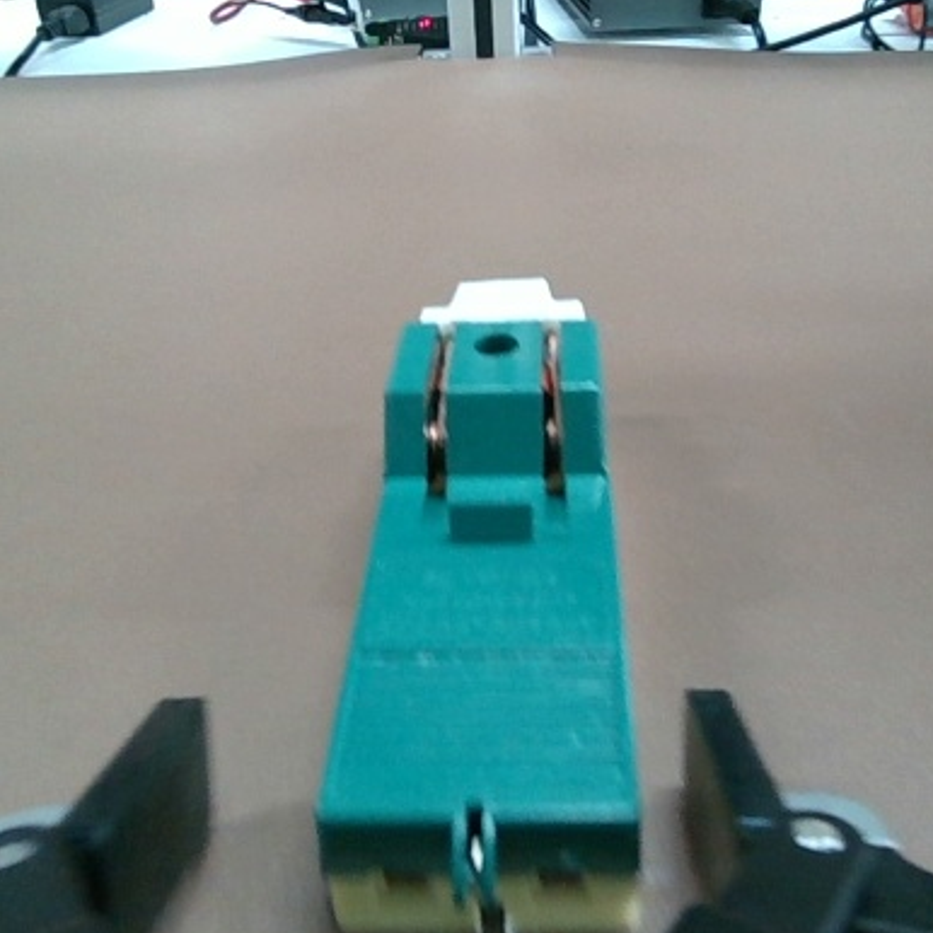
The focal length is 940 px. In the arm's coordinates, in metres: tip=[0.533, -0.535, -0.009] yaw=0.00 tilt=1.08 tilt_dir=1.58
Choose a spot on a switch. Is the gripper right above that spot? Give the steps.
Switch: at (489, 581)
Spot straight below the gripper: (449, 724)
Error right in the picture ≈ 0.008 m
Error up in the picture ≈ 0.002 m
Picture right, in the arm's axes = (cos(yaw), sin(yaw)) = (cos(0.00), sin(0.00)) = (1.000, 0.000)
Picture up, in the arm's axes = (-sin(yaw), cos(yaw)) = (0.000, 1.000)
Move = error right · picture right + error up · picture up = 0.008 · (1.000, 0.000) + 0.002 · (0.000, 1.000) = (0.008, 0.002) m
New position = tip + move = (0.533, -0.535) + (0.008, 0.002) = (0.541, -0.533) m
Distance to move = √(0.008² + 0.002²) = 0.008 m
Lined up (within 0.02 m)? 0.008 < 0.02, so yes
